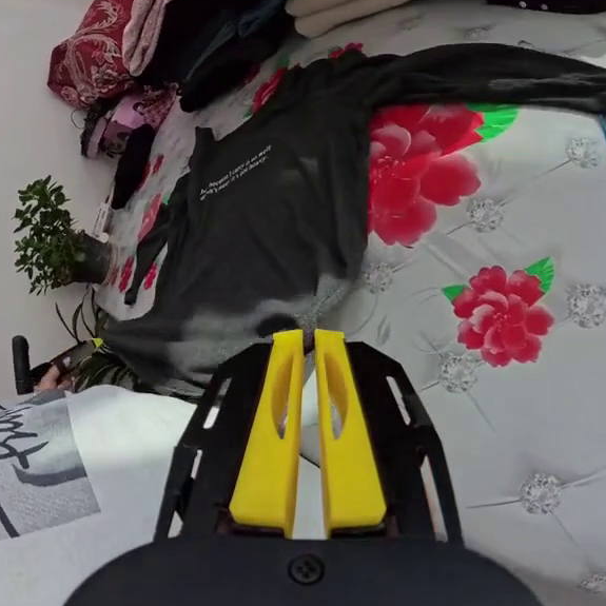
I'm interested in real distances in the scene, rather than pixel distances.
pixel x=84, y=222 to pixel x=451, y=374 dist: 157.3 cm
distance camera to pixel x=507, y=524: 14.7 cm
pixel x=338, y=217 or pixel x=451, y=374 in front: Pixel x=451, y=374
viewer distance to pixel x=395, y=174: 28.2 cm
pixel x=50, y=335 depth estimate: 110.0 cm
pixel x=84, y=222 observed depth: 117.5 cm
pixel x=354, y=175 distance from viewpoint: 30.9 cm
